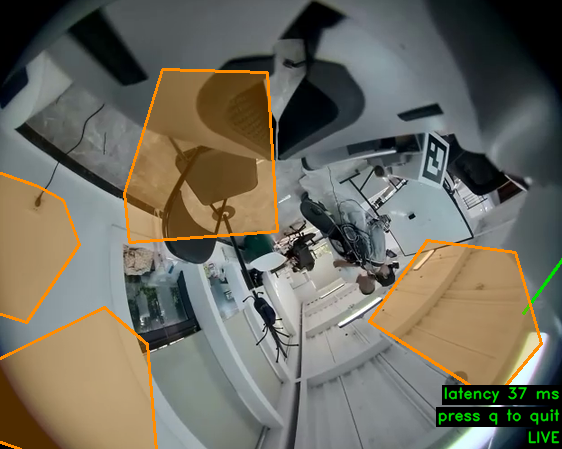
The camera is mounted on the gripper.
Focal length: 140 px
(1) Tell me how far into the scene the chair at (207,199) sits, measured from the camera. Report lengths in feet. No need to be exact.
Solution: Its depth is about 3 feet.
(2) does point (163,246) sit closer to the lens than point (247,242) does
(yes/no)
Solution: Yes
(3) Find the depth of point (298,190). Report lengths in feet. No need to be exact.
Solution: Estimated at 7 feet.
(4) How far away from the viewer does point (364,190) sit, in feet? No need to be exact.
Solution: It's about 7 feet away.
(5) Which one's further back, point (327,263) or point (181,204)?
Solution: Point (327,263) sits farther back.
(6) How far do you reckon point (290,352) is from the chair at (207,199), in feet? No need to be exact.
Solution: Estimated: 11 feet.
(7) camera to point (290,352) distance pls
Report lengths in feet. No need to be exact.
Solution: Roughly 8 feet from the viewpoint.
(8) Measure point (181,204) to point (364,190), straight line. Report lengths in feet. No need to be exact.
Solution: Somewhere around 9 feet.
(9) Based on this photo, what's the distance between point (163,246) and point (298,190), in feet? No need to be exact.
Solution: It comes to 6 feet.
